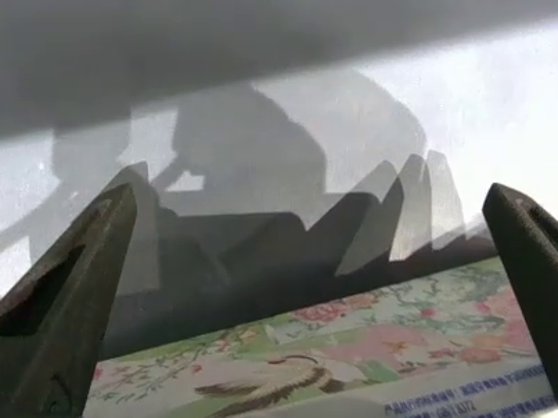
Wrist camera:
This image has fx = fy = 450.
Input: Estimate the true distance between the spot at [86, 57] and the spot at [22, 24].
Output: 2.1 cm.
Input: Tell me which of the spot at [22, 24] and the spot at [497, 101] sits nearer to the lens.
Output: The spot at [22, 24].
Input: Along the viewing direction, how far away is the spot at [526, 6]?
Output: 16.1 cm.
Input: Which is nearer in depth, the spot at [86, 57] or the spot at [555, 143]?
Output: The spot at [86, 57].
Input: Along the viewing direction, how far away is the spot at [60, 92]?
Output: 14.5 cm.
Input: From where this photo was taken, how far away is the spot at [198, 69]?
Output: 15.1 cm.
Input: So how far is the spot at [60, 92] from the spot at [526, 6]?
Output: 16.1 cm.
